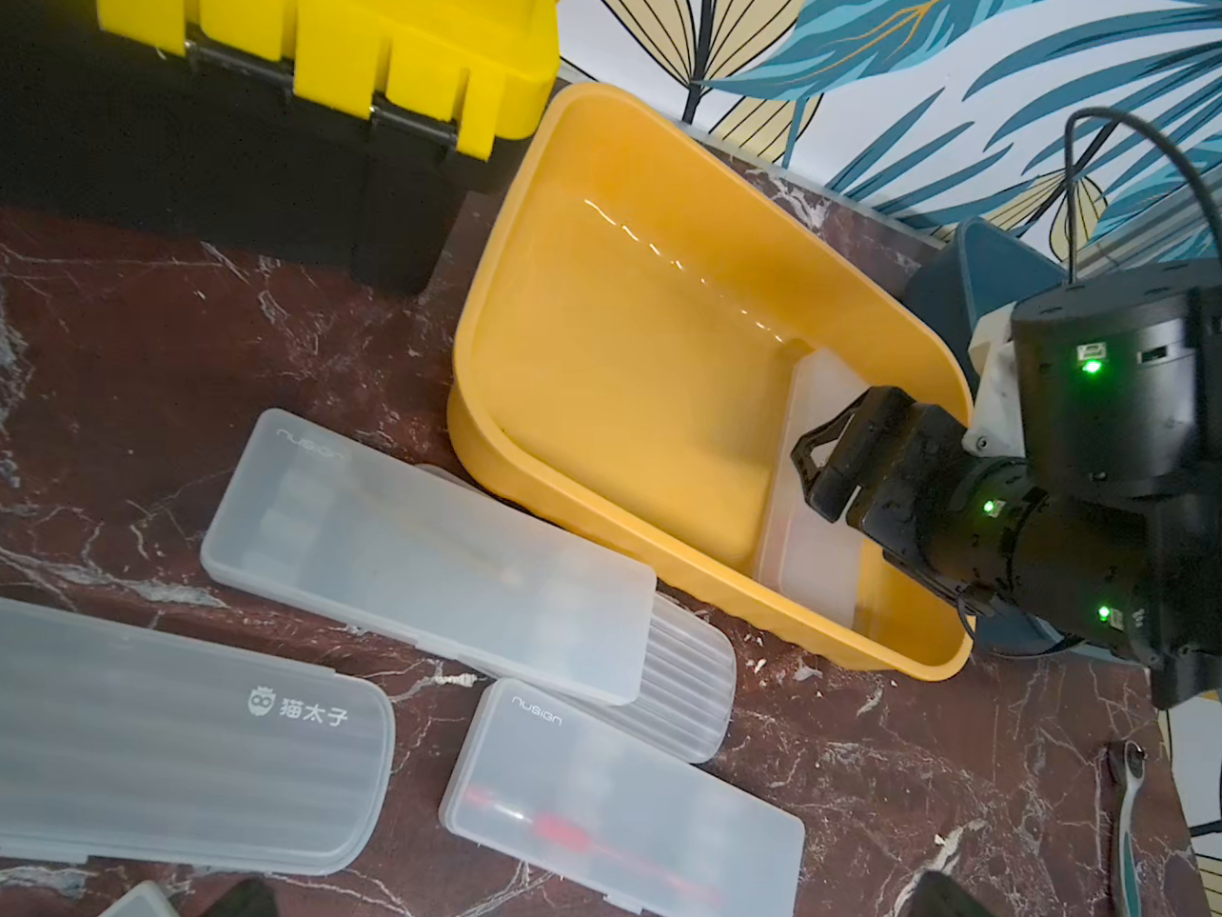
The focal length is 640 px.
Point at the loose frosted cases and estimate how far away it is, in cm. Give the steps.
Pixel: (428, 562)
Edge pixels: (226, 488), (648, 637)
Size in the image = √((648 − 226)² + (637 − 488)²) = 448 px
True size ≈ 19.5 cm
Depth = focal length × true size ÷ size in the image = 640 × 19.5 ÷ 448 = 27.9 cm
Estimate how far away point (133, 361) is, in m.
0.286
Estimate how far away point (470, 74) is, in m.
0.221
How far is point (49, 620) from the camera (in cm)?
23.7
